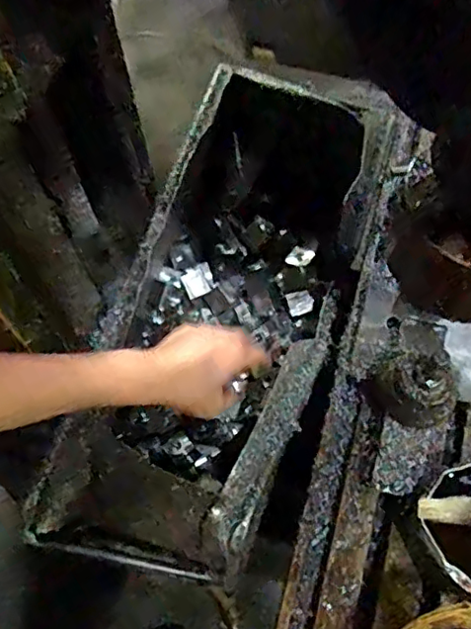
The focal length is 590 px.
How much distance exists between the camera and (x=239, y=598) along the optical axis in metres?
1.238

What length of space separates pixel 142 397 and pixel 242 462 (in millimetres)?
111

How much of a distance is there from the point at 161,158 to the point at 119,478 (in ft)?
1.111

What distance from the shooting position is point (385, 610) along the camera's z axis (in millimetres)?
473

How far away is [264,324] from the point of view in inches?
28.15

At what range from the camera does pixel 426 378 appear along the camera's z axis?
45.8 cm

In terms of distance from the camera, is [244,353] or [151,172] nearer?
[244,353]

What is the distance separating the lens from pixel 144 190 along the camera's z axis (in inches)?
26.39

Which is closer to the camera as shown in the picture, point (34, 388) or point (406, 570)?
point (34, 388)

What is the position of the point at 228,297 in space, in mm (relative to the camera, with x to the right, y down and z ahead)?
(-8, -20, 716)

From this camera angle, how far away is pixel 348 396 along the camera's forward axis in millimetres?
557

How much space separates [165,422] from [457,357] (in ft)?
1.037

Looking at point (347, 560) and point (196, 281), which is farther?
point (196, 281)

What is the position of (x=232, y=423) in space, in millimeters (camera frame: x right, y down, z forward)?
(-3, 123, 659)

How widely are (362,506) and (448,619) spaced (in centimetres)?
13.0

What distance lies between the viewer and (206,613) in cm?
123.2

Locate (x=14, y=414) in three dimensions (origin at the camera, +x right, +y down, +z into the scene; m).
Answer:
(-0.154, 0.070, 0.416)

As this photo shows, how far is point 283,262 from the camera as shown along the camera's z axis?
0.747m

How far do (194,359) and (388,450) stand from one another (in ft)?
0.600

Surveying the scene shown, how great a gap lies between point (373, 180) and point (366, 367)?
193mm

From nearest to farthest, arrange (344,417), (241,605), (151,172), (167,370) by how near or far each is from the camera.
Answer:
(167,370), (344,417), (151,172), (241,605)

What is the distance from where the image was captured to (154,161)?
2.115ft

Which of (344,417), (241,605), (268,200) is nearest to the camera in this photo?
(344,417)
